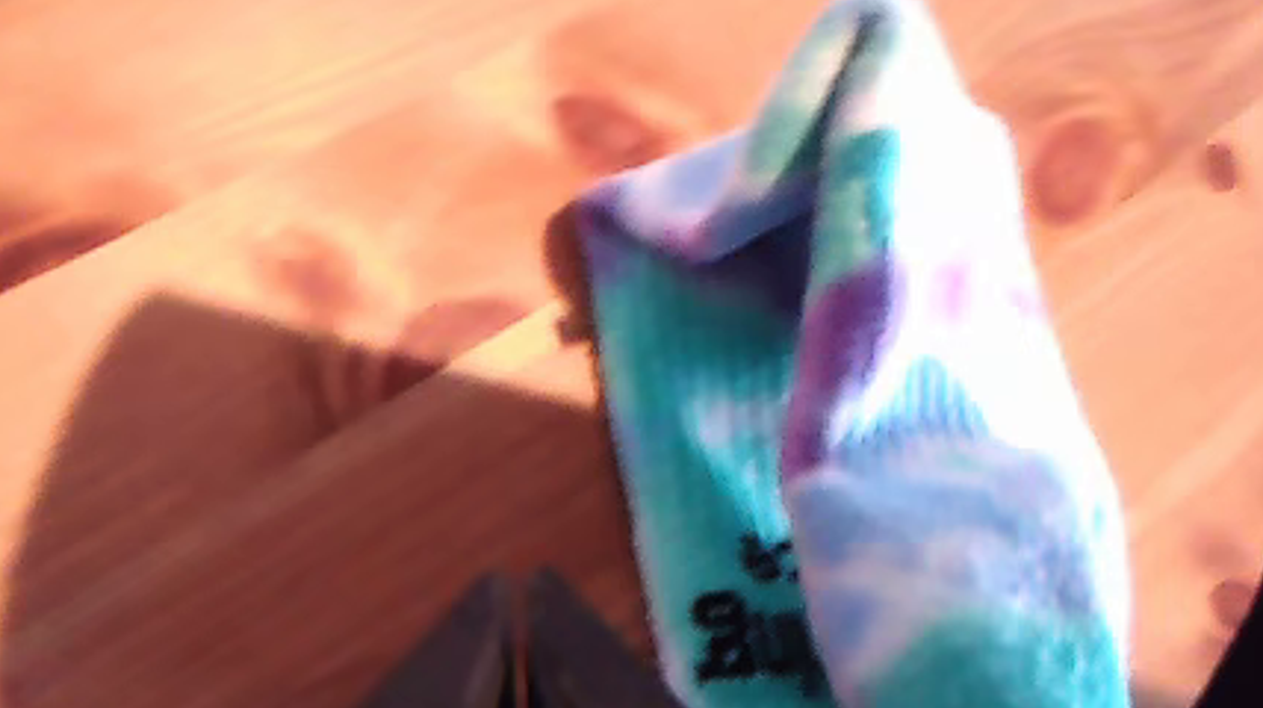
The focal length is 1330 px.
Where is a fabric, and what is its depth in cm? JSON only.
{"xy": [880, 544], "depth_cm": 18.9}
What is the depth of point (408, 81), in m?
0.252
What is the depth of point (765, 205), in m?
0.223
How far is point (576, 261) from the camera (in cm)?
24.8
